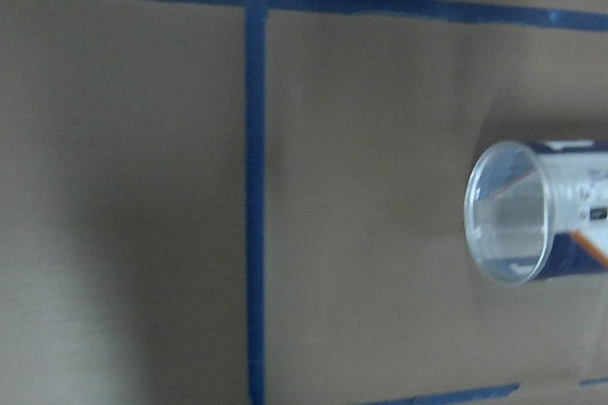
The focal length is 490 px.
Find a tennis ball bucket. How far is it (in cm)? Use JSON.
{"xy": [572, 207], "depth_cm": 24.0}
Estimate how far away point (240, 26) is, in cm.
23.9
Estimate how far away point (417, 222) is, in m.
0.295
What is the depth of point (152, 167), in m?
0.249
